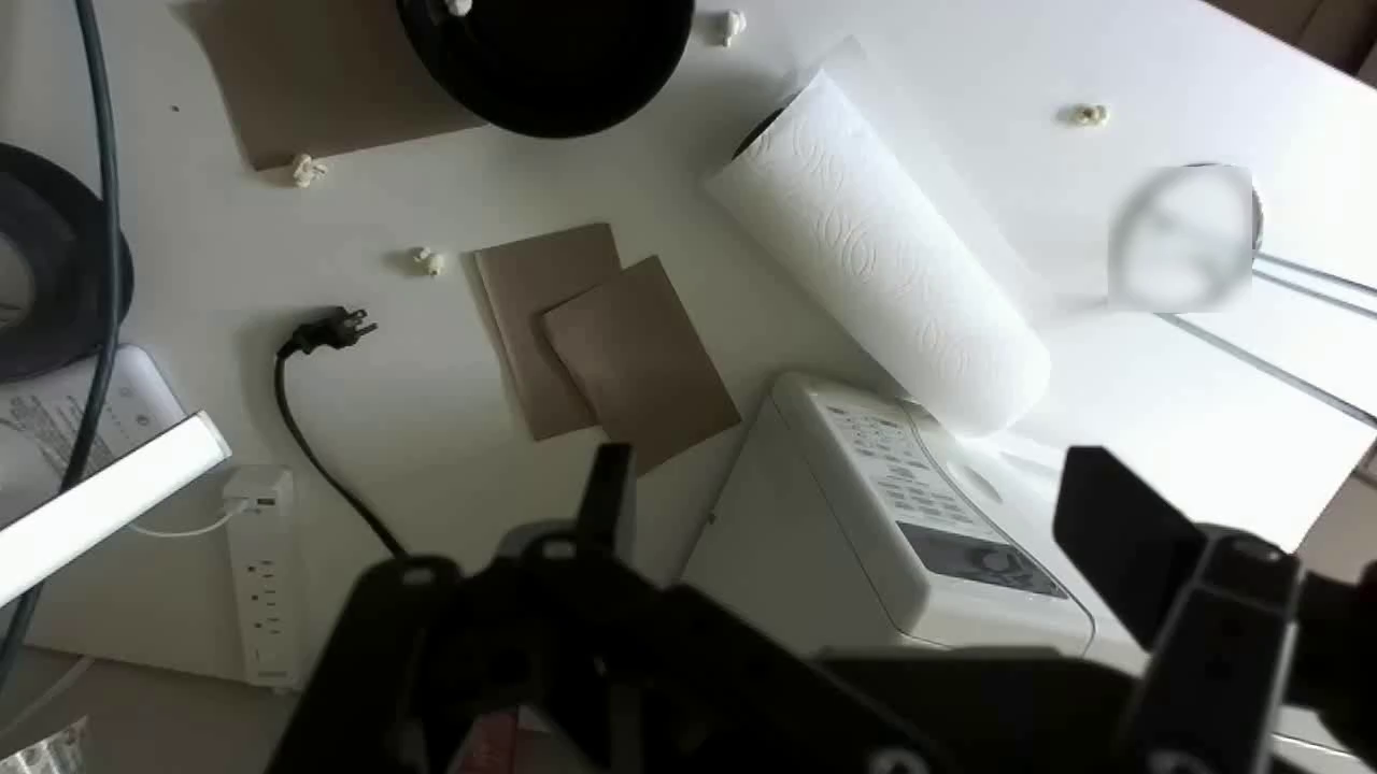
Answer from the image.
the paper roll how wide ~99 mm
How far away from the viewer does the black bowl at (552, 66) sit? ~537 mm
